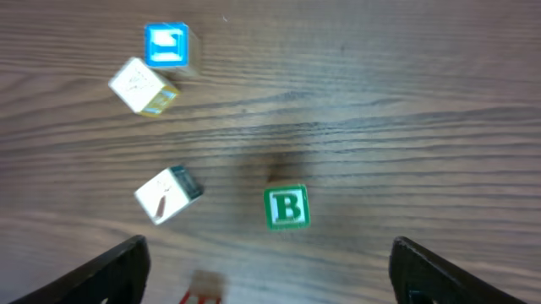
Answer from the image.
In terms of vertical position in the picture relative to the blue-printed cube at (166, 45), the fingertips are further down.
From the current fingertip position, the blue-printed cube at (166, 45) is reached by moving 73 mm to the left, 59 mm up and 134 mm forward.
